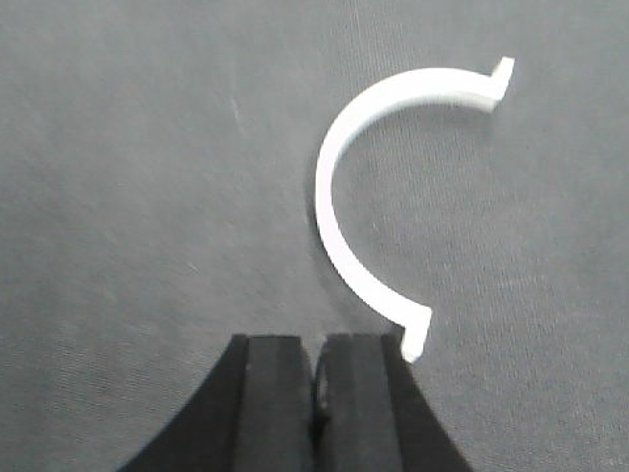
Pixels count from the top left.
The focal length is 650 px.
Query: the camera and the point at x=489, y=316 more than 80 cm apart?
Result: no
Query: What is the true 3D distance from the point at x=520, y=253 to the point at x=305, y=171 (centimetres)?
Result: The distance is about 13.4 cm.
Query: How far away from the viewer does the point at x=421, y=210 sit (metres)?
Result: The point at x=421, y=210 sits about 0.384 m away.
